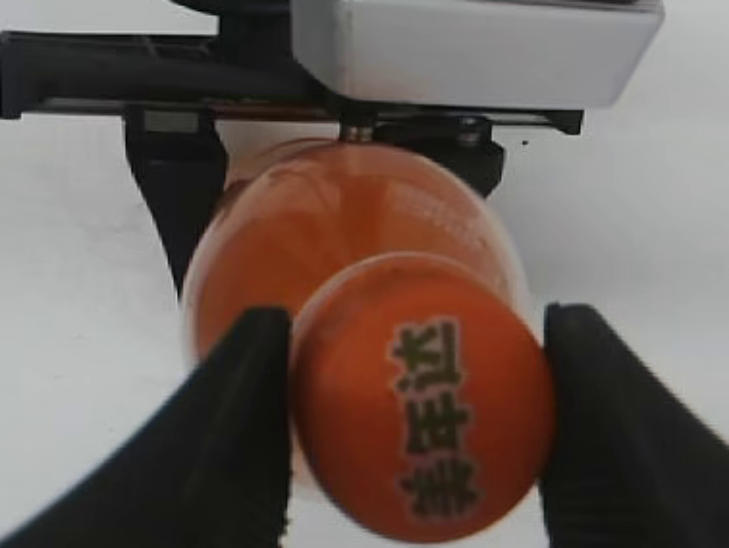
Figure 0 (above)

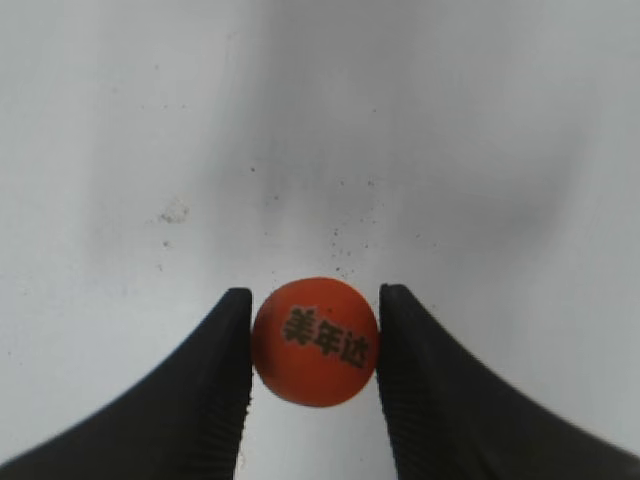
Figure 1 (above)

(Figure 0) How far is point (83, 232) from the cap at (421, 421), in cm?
~24.4 centimeters.

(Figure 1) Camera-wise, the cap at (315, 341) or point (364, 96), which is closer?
The cap at (315, 341).

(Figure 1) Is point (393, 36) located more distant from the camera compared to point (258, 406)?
Nope.

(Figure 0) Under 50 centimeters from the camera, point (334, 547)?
Yep.

